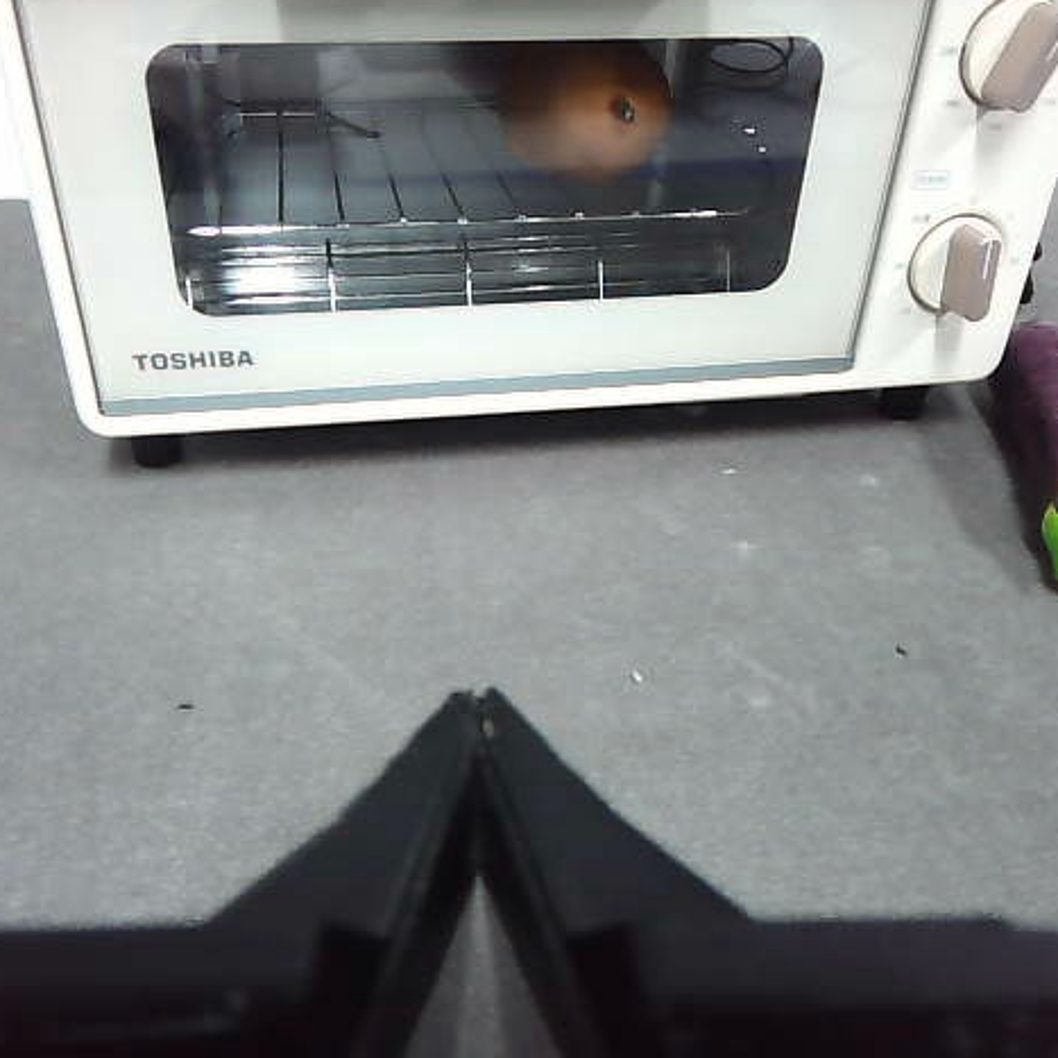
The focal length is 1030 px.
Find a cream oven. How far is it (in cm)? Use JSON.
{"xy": [501, 365], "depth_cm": 38.8}
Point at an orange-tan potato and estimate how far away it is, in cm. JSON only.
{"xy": [585, 107], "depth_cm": 34.2}
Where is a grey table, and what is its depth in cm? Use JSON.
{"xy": [71, 649], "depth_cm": 31.9}
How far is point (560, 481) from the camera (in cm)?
40.4
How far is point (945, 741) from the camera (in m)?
0.29
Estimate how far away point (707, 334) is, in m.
0.39
